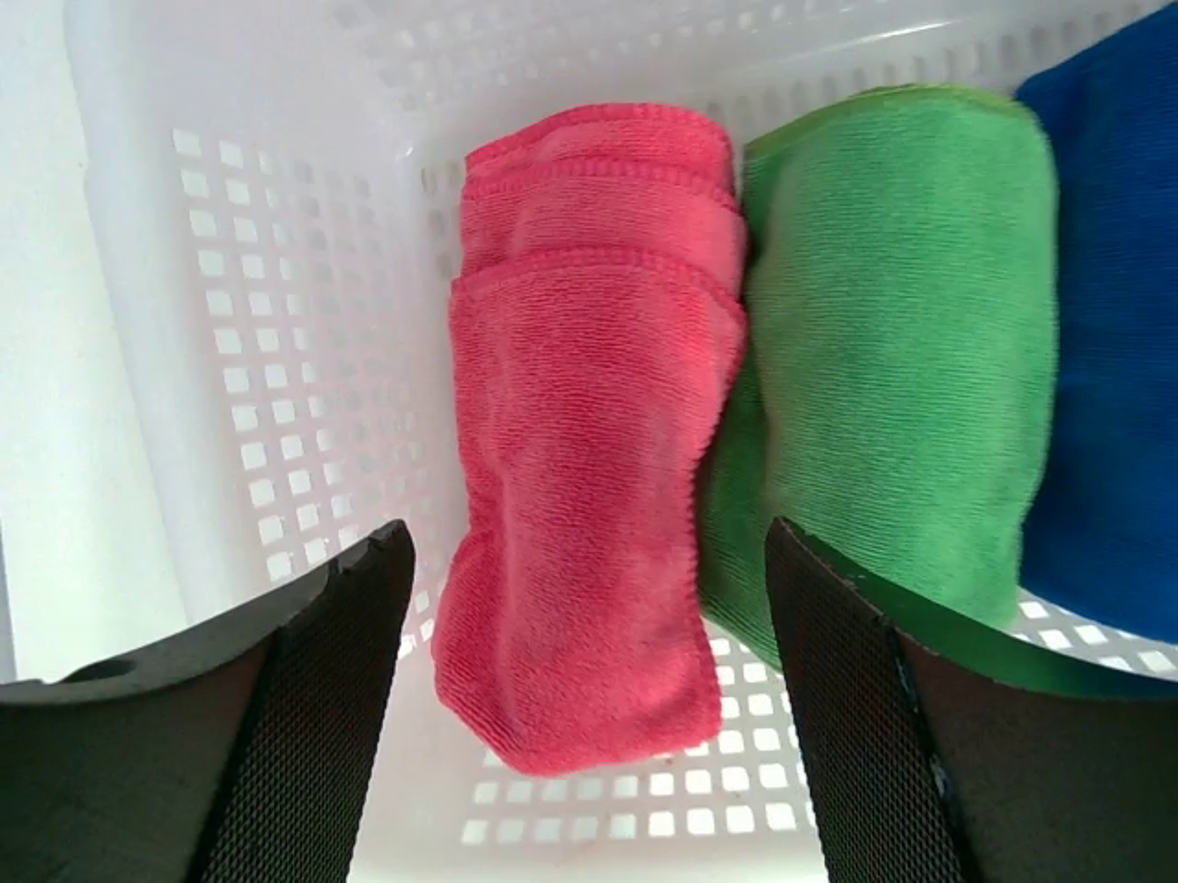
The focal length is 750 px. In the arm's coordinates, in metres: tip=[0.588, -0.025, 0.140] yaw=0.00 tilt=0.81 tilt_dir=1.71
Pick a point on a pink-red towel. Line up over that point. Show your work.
Pink-red towel: pixel (589, 442)
Spot straight below the gripper: (613, 490)
Gap right in the image ≈ -0.006 m
Gap up in the image ≈ 0.013 m
Image right, in the arm's axes = (cos(yaw), sin(yaw)) = (cos(0.00), sin(0.00)) = (1.000, 0.000)
Image up, in the arm's axes = (-sin(yaw), cos(yaw)) = (0.000, 1.000)
Move = gap right × image right + gap up × image up = -0.006 × (1.000, 0.000) + 0.013 × (0.000, 1.000) = (-0.006, 0.013) m
Target = tip + move = (0.588, -0.025) + (-0.006, 0.013) = (0.582, -0.012) m
Distance to move = √((-0.006)² + 0.013²) = 0.014 m
Lined up before moving (within 0.02 m)? 0.014 < 0.02, so yes
